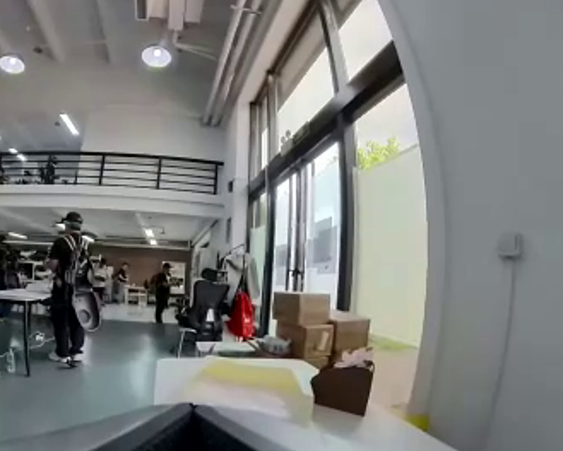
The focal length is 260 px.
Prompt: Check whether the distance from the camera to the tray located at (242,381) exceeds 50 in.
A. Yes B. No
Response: B

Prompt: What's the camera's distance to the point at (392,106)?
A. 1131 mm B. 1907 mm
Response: B

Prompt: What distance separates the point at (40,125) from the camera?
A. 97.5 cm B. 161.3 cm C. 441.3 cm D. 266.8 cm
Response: C

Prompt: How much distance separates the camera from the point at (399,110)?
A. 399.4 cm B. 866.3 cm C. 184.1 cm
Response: C

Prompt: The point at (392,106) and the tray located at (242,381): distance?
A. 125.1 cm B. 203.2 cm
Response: B

